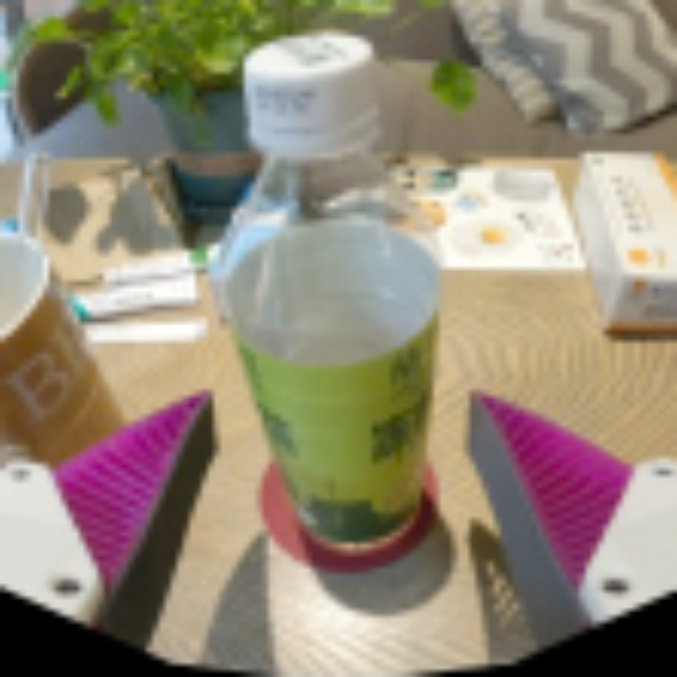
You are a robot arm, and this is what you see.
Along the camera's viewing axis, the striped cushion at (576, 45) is 915 mm out.
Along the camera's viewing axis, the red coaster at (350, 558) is 243 mm out.
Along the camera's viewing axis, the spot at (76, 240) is 405 mm out.
